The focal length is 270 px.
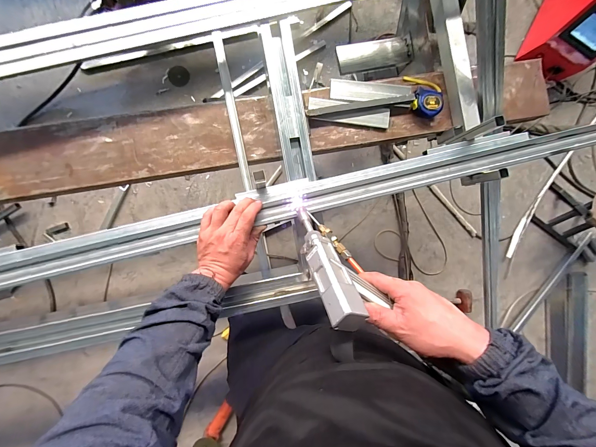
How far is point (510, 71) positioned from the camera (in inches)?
26.60

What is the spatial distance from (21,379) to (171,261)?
79.5cm

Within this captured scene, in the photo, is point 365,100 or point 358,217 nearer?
point 365,100

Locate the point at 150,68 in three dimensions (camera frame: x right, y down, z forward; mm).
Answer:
(-657, -695, 1219)

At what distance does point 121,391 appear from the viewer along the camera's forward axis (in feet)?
1.013

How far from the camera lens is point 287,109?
1.770ft

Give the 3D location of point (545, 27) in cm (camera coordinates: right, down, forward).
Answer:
(118.2, -93.7, 126.4)

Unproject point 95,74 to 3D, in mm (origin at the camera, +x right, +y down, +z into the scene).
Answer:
(-896, -662, 1216)

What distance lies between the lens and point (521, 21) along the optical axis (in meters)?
1.372

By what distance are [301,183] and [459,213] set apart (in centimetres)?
117.0

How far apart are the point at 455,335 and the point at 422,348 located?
0.040m

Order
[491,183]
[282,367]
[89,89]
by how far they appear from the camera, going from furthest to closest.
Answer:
[89,89], [491,183], [282,367]

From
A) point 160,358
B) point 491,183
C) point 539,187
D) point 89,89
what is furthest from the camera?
point 539,187

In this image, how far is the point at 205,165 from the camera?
0.631 m

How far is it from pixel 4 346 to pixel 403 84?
998 millimetres

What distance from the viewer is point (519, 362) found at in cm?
27.9

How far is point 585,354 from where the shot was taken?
1.450 meters

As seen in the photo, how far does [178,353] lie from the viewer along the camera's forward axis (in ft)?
1.176

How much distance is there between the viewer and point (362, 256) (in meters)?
1.321

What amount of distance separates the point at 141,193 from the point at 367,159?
1.073 m

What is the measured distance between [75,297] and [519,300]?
83.21 inches

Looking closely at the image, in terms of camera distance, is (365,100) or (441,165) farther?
(365,100)

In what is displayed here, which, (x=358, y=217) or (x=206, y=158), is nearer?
(x=206, y=158)
